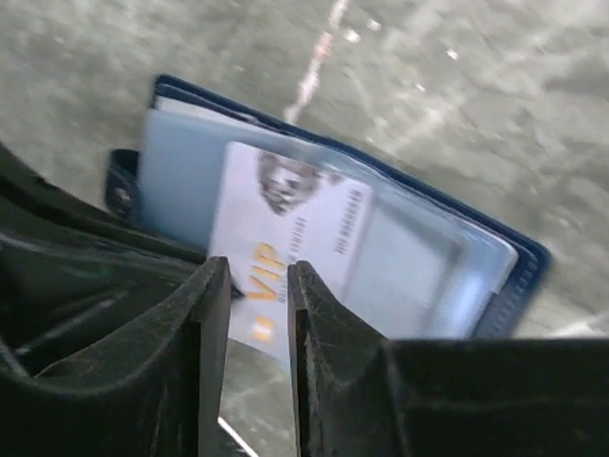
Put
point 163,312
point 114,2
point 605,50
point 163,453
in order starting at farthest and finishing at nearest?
point 114,2
point 605,50
point 163,312
point 163,453

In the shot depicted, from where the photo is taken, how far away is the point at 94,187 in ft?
0.94

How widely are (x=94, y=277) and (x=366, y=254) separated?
3.83 inches

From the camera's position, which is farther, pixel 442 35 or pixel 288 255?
pixel 288 255

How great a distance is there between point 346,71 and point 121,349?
0.13 metres

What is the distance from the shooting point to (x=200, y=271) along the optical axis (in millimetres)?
133

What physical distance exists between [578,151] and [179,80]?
156mm

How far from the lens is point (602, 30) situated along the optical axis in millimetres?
143

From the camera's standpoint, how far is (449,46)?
166mm

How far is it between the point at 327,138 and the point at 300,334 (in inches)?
4.60

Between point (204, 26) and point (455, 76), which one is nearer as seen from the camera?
point (455, 76)

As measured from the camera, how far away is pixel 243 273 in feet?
0.69

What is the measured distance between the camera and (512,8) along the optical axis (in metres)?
0.15

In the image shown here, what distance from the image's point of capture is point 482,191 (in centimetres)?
17.2

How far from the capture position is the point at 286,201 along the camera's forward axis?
19.0 centimetres

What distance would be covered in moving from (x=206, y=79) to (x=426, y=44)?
97 mm

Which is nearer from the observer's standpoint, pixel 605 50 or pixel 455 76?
pixel 605 50

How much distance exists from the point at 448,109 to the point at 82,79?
0.19 meters

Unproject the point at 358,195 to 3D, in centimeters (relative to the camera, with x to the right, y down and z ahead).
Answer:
(1.8, -1.1, 18.1)

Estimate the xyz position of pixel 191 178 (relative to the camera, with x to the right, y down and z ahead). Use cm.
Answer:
(-4.3, -1.9, 20.0)

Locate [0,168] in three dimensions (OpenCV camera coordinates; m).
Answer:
(-0.106, -0.021, 0.180)

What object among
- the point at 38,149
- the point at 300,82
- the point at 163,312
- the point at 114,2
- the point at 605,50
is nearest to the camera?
the point at 163,312

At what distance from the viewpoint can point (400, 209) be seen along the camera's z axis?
0.578 ft
